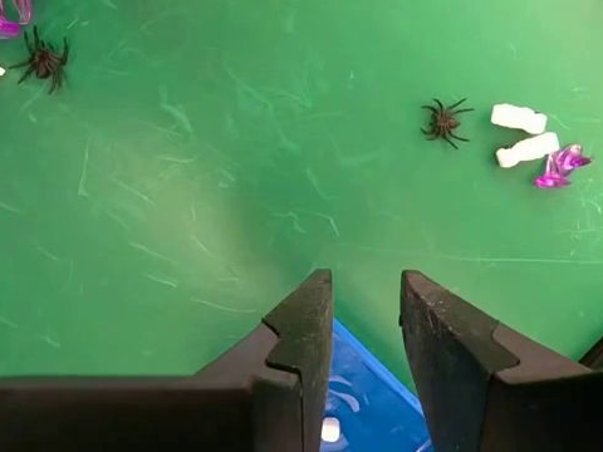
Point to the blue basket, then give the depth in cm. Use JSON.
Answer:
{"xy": [358, 389], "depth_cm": 25.6}

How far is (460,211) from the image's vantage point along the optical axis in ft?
0.821

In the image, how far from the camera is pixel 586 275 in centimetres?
25.6

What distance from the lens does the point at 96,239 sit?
248mm

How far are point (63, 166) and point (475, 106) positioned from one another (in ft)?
0.806

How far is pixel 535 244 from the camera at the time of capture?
0.830 feet

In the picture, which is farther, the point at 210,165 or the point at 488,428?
the point at 210,165

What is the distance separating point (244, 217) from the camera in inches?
9.79

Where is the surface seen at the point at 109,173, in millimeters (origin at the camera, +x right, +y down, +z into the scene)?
(-109, -30, 245)

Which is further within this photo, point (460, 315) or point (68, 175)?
point (68, 175)

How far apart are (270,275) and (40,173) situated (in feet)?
0.467

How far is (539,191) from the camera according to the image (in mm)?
250

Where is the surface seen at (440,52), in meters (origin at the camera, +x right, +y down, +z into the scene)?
(0.084, -0.106, 0.240)

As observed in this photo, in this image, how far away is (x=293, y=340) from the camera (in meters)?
0.069

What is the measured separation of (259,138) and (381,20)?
0.101 metres

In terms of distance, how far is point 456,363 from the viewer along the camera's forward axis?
0.224 ft

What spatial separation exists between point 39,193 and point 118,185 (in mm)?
44
